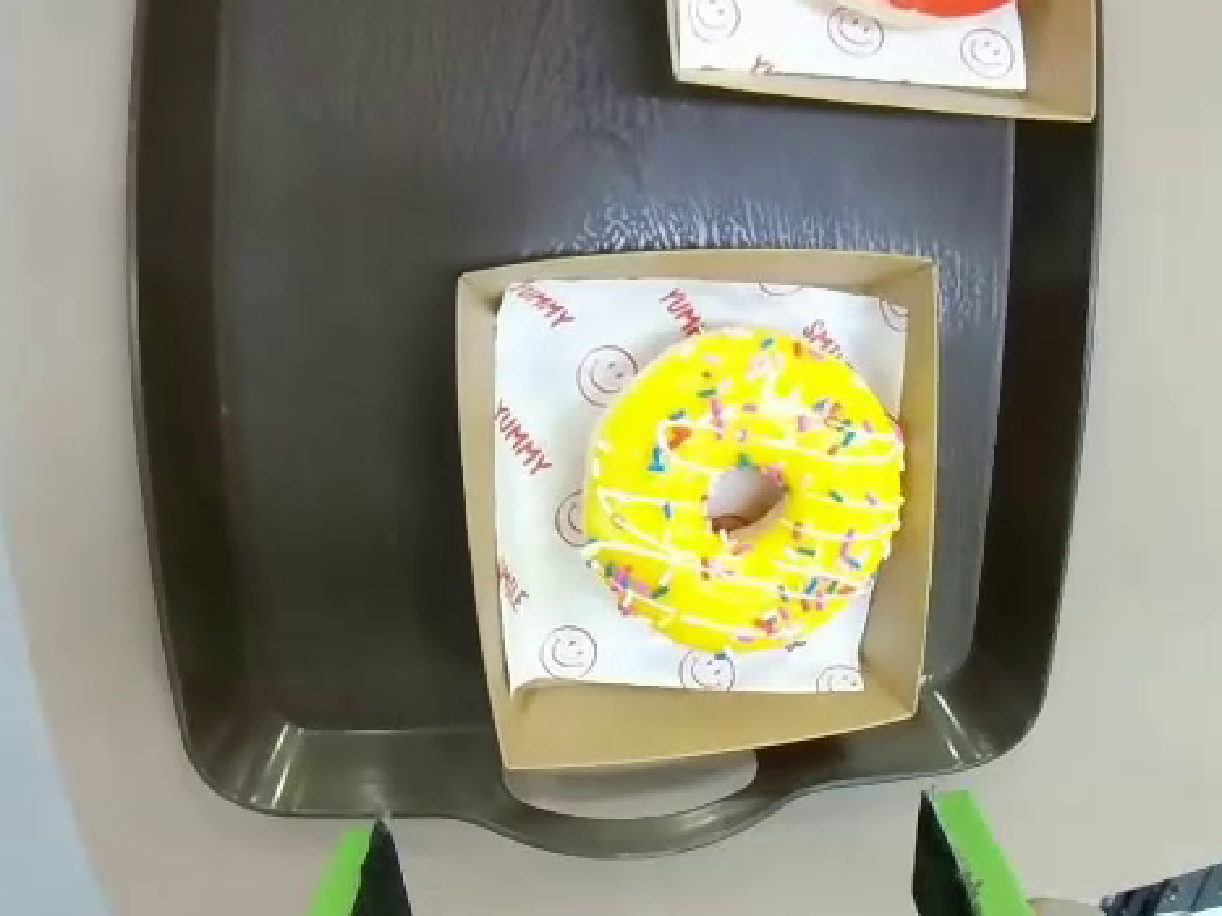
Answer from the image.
1. The yellow donut: how wide?
0.090 meters
2. The box at (x=571, y=723): how wide?
0.138 meters
3. what's the real distance the yellow donut at (x=739, y=396) to the black tray at (x=406, y=87)
0.134 meters
